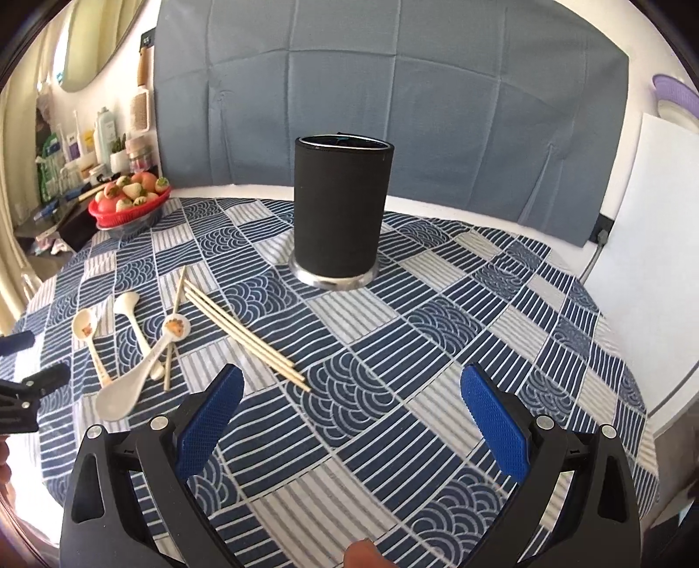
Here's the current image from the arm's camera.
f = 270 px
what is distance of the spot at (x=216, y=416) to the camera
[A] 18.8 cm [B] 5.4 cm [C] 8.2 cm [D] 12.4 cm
[C] 8.2 cm
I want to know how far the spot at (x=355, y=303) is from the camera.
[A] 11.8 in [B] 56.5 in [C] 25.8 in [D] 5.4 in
[A] 11.8 in
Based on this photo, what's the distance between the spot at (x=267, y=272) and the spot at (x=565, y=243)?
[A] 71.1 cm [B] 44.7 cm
[A] 71.1 cm
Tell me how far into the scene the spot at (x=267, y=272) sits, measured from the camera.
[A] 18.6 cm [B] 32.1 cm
[B] 32.1 cm
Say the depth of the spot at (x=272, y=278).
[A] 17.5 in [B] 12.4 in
[B] 12.4 in
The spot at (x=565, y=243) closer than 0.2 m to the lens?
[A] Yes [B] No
[B] No
